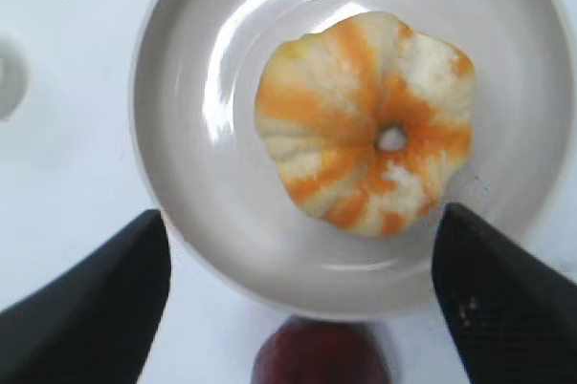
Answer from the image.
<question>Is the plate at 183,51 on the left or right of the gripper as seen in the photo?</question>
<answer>left</answer>
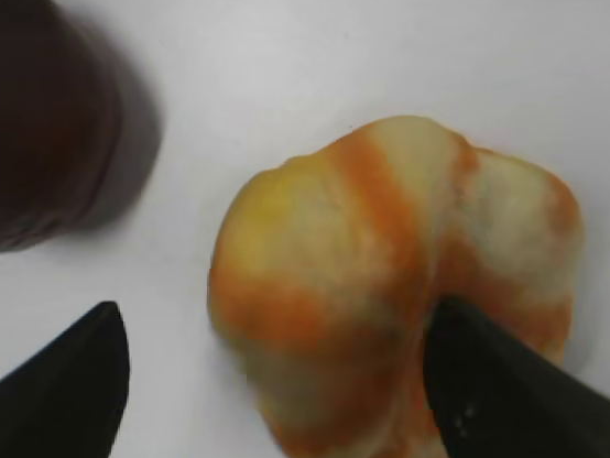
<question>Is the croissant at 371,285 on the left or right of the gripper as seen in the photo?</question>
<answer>right</answer>
